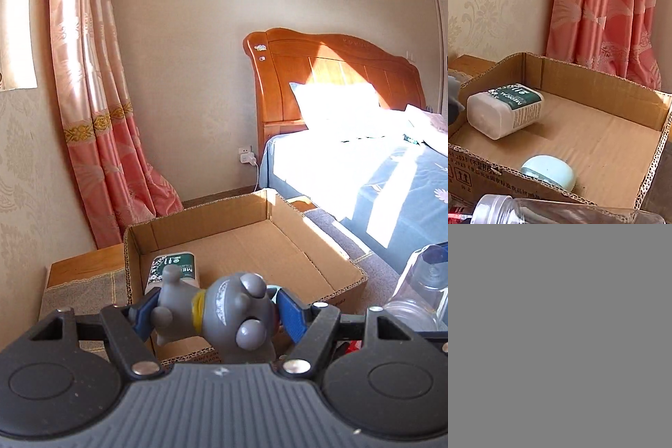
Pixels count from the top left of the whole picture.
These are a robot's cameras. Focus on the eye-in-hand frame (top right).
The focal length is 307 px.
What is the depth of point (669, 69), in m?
1.386
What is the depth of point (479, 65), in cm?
56.7
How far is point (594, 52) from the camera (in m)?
0.949
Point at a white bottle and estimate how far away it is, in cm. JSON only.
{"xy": [505, 112], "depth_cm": 35.1}
